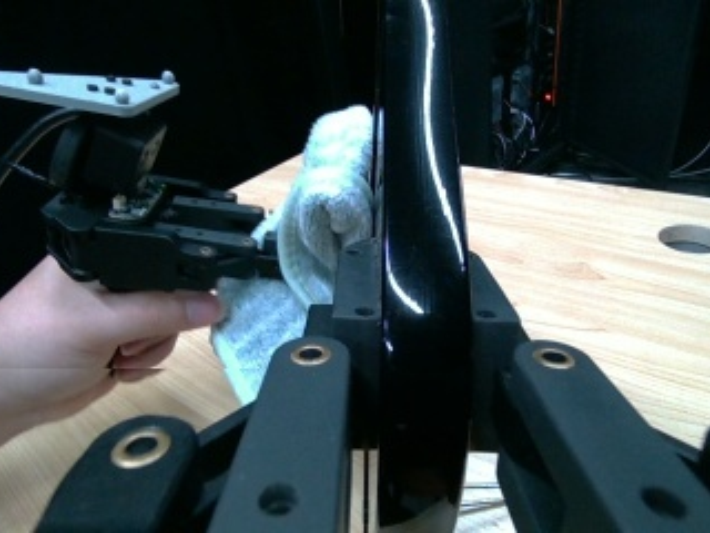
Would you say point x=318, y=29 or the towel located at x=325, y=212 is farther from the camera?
point x=318, y=29
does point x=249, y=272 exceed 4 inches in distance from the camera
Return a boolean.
true
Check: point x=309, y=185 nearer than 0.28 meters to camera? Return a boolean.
true
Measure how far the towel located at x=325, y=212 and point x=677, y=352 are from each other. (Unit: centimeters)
25.6 centimeters
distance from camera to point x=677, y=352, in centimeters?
30.5 centimeters
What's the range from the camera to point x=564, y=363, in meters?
0.072 meters
